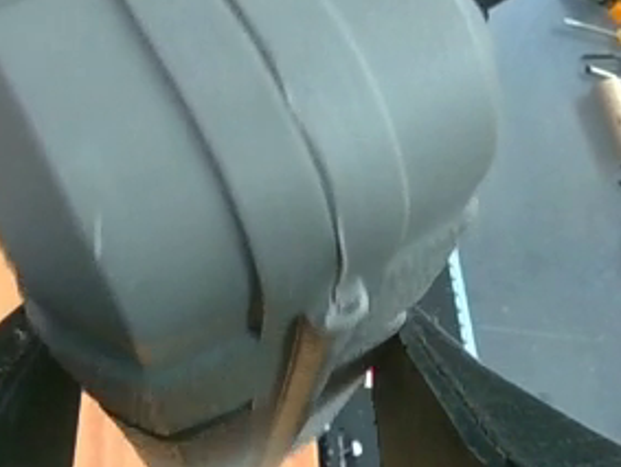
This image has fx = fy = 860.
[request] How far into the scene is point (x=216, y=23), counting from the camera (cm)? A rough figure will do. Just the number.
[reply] 6
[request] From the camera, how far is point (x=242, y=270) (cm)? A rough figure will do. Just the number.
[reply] 6
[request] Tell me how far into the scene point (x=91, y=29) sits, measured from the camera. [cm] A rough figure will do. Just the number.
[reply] 6
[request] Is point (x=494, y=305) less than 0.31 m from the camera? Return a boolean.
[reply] false
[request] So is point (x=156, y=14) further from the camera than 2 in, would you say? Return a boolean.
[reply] true
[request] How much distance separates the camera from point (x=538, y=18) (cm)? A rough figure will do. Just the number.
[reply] 80
